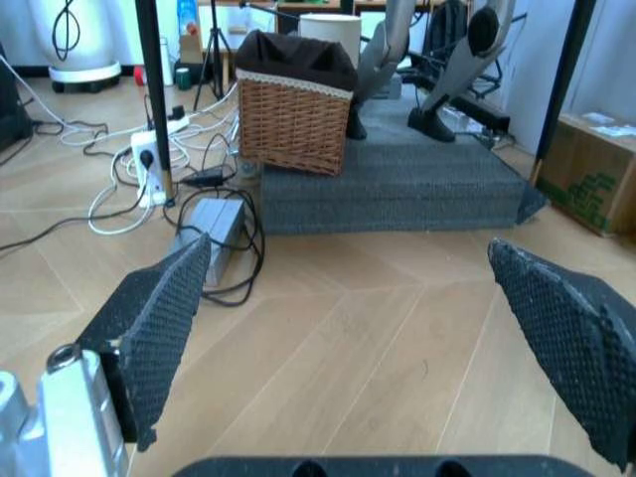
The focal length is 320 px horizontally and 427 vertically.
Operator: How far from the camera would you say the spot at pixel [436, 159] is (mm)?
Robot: 1040
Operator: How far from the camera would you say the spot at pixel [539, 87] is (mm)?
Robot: 1413
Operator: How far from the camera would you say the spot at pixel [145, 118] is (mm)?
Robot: 1663
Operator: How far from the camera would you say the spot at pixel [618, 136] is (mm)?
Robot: 943
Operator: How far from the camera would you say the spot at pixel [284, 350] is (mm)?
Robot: 650
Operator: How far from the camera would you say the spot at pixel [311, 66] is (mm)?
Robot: 1175
